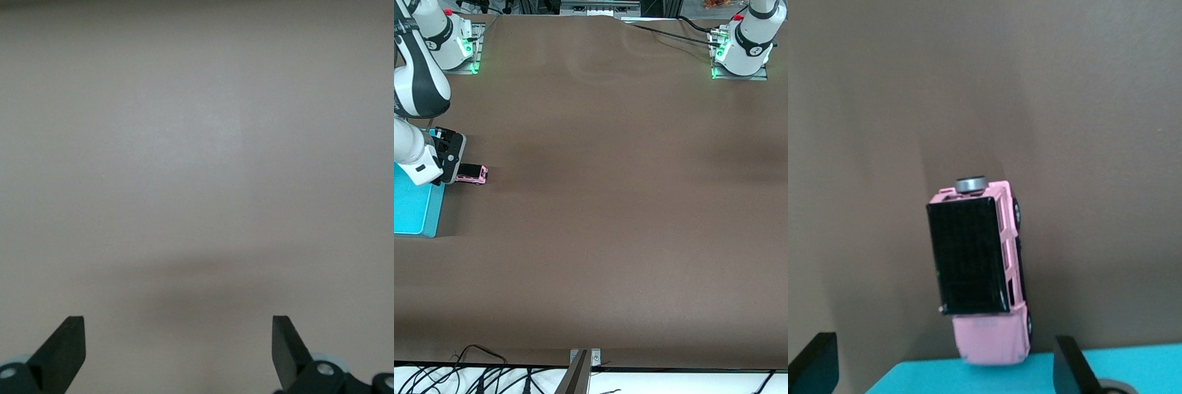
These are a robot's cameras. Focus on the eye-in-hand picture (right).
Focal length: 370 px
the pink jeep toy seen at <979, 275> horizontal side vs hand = Right
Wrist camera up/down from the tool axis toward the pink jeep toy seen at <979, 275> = Up
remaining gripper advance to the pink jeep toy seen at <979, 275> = 6 cm
